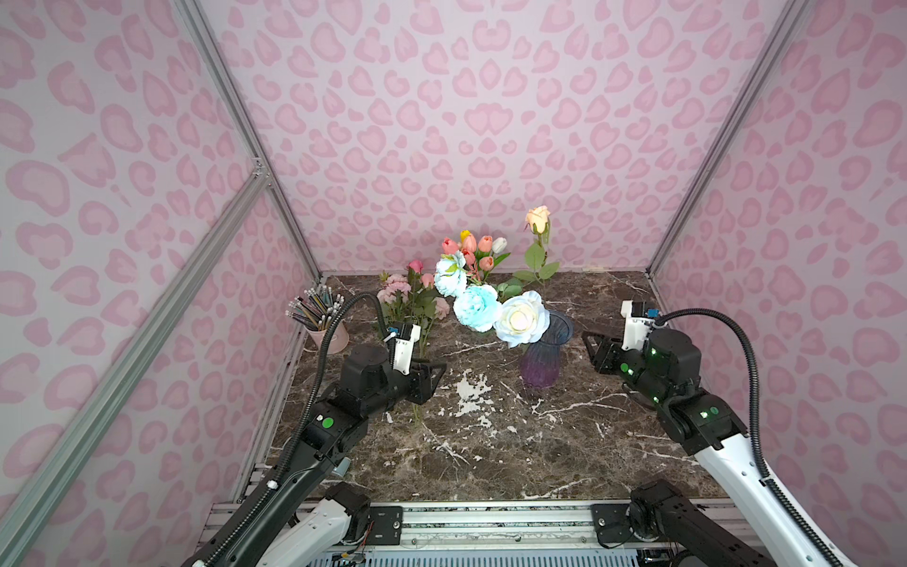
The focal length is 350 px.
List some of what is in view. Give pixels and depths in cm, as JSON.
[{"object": "pink carnation flower", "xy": [397, 282], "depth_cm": 107.9}, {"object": "peach rose stem", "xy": [537, 219], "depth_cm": 73.9}, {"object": "pink tulip bunch", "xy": [481, 256], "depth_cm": 83.3}, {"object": "purple glass vase", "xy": [542, 376], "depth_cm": 95.7}, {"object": "aluminium base rail", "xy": [377, 535], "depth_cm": 74.0}, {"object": "teal carnation flower", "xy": [478, 305], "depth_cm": 55.4}]
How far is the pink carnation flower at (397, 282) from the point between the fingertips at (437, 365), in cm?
42.6
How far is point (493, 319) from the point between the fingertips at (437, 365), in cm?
21.4
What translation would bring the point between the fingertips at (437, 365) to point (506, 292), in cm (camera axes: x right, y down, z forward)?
12.9, -14.6, -12.0
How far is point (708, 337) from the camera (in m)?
1.014
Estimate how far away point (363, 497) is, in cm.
67.9
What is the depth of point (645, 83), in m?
0.829
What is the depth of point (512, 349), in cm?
102.8
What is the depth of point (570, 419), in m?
0.900
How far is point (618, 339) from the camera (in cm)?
64.8
